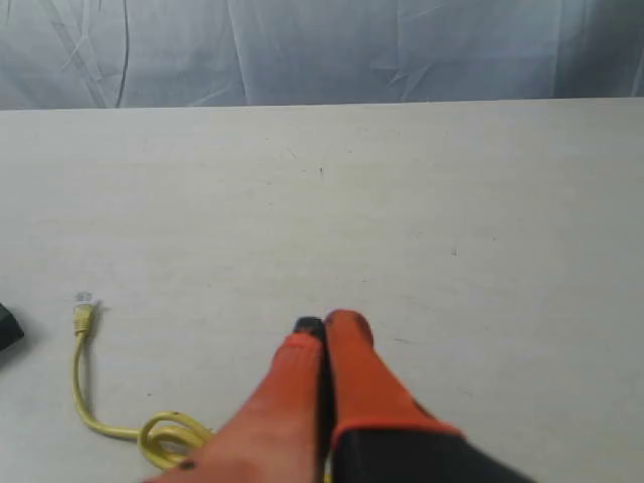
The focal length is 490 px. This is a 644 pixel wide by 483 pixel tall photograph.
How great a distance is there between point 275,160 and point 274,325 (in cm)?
24.6

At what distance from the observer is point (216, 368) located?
0.33 meters

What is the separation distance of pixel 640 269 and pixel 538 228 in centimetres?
7.8

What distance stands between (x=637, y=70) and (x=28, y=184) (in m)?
0.80

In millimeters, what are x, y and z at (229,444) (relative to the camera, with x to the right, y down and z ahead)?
(-12, 30, 68)

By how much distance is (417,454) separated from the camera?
0.06 metres

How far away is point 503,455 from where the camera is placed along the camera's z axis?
268 millimetres

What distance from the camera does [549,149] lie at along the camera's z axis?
532 mm

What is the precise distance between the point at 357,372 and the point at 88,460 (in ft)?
0.85

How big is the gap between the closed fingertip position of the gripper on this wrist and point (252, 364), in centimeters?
22.0

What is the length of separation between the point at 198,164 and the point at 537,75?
1.670 ft

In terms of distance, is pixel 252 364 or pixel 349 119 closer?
pixel 252 364

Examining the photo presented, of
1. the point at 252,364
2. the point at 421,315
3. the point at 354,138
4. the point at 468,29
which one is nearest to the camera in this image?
the point at 252,364

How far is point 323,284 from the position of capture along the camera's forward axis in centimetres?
38.4

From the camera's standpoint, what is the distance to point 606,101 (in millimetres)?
622

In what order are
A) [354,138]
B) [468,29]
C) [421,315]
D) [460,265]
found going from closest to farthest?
[421,315] < [460,265] < [354,138] < [468,29]

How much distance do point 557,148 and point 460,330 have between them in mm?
293

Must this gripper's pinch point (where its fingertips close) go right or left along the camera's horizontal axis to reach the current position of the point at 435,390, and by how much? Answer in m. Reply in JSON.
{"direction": "right", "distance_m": 0.068}

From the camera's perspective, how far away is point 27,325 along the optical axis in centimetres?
36.8

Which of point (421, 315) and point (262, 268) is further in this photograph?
point (262, 268)

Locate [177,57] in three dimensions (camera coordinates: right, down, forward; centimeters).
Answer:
(-22.5, -25.8, 78.4)

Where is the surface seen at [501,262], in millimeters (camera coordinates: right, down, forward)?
(142, 31, 392)

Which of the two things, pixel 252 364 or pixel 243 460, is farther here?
pixel 252 364

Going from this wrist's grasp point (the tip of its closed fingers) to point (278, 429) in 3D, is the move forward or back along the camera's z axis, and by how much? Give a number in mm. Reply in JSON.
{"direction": "back", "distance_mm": 48}

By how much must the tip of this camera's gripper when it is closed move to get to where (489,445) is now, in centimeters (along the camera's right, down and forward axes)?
(9.1, 8.8, 15.3)

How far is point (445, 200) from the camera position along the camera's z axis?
0.47 meters

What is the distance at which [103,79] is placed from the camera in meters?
0.82
